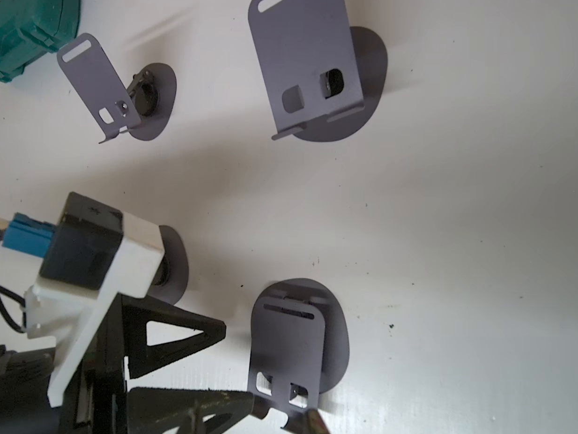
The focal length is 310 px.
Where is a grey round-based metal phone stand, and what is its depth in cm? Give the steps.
Location: (299, 329)
Opposite edges: (251, 353), (349, 358)
Apparent size = sqrt((349 - 251)^2 + (358 - 353)^2) = 98 px
Real size ≈ 7.3 cm
Depth = focal length * real size / apparent size = 310 * 7.3 / 98 = 23.1 cm
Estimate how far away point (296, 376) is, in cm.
23.0
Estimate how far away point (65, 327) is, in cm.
17.2
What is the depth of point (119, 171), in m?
0.38
